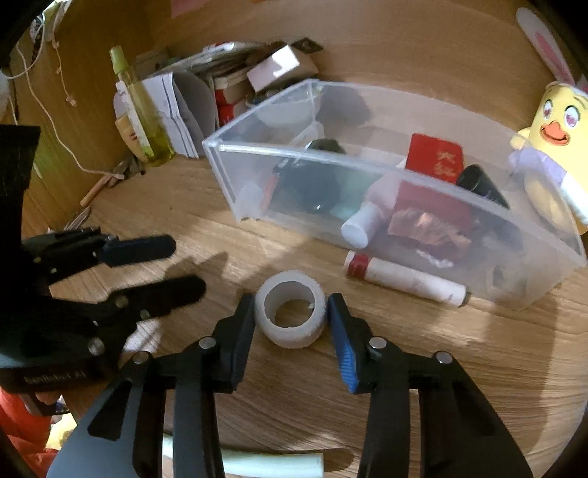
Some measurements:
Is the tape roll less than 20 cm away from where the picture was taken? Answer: yes
